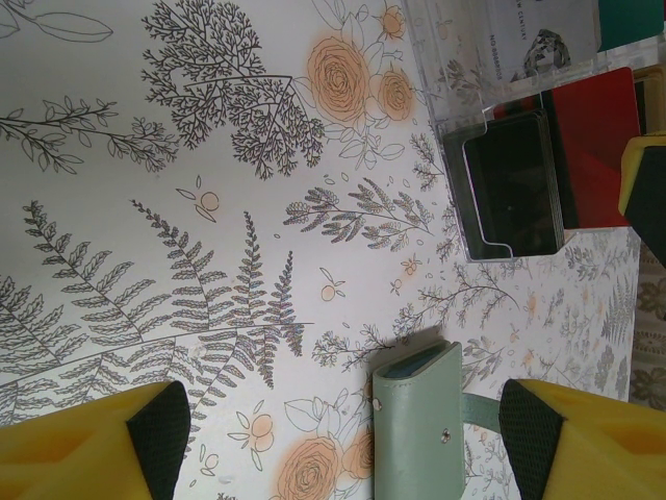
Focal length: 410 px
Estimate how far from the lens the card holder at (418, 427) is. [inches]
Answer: 8.7 inches
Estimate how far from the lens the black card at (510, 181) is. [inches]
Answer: 9.5 inches
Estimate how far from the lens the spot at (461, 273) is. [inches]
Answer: 10.9 inches
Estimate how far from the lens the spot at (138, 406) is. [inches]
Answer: 3.0 inches
